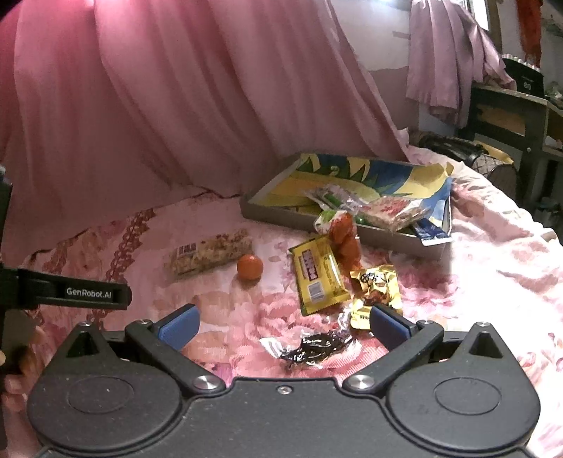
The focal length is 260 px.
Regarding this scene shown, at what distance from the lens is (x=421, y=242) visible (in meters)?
0.325

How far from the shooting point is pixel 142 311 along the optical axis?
291 mm

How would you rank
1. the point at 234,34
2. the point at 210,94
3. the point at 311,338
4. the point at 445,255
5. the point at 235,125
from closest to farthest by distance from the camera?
the point at 311,338 → the point at 445,255 → the point at 234,34 → the point at 210,94 → the point at 235,125

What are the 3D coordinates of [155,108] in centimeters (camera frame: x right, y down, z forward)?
(-28.7, -29.9, 47.8)

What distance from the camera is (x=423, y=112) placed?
724 mm

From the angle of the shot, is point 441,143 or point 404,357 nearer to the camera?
point 404,357

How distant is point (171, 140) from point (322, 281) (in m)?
0.472

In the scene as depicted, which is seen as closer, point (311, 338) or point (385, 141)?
point (311, 338)

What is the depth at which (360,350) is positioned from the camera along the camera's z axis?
24.6 cm

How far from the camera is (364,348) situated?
0.246 m

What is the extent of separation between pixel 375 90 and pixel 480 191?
0.998 ft

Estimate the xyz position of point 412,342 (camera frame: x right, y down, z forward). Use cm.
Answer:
(4.1, 3.2, 7.3)

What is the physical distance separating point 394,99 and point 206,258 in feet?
2.421

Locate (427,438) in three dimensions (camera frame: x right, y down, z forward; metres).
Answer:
(0.027, 0.037, 0.034)

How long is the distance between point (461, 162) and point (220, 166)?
562mm

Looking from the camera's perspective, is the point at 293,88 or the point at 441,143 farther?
the point at 441,143

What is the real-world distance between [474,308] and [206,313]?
0.334m

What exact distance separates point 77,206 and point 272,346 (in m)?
0.592

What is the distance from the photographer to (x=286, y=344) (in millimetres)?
257

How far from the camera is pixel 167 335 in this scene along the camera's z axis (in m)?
0.092

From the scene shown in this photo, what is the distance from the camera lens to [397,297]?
289 millimetres

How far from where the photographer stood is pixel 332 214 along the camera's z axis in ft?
1.122

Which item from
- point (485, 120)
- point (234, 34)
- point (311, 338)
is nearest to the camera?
point (311, 338)
